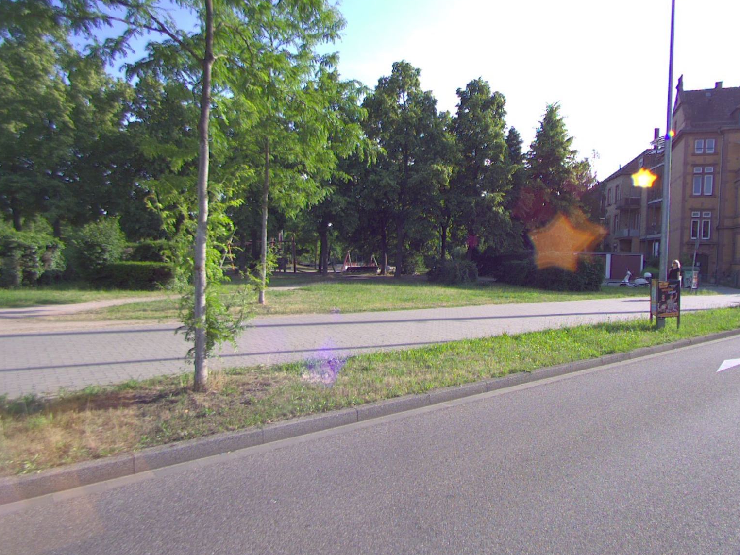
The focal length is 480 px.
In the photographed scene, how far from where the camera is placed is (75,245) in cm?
1688

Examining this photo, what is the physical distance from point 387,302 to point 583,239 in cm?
4970

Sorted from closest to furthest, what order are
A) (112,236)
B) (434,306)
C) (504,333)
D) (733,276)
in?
(504,333) → (434,306) → (112,236) → (733,276)

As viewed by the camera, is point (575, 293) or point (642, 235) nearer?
point (575, 293)

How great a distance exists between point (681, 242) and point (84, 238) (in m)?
43.8

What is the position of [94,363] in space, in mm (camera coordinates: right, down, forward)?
(-3417, 1036, 6274)

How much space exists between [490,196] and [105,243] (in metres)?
19.3

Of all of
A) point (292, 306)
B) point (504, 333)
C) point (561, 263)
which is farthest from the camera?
point (561, 263)

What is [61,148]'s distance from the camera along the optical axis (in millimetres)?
24509

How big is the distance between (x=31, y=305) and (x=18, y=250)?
20.4 feet

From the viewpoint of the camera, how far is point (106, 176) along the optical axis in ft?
87.2

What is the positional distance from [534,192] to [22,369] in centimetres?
2830

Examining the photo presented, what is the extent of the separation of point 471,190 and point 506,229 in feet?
10.9

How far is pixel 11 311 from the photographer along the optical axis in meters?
11.3

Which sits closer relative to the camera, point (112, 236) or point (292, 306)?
point (292, 306)

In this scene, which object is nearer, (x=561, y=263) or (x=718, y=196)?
(x=561, y=263)

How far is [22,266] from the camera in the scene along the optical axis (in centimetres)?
1765

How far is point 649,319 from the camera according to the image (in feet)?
40.7

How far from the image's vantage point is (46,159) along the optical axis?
25094 mm

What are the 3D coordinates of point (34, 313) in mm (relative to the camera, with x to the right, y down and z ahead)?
(-7166, 747, 10848)

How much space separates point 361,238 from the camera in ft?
131

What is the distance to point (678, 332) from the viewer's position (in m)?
10.9

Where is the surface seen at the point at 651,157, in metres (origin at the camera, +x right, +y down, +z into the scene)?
(34.18, -13.96, 56.09)
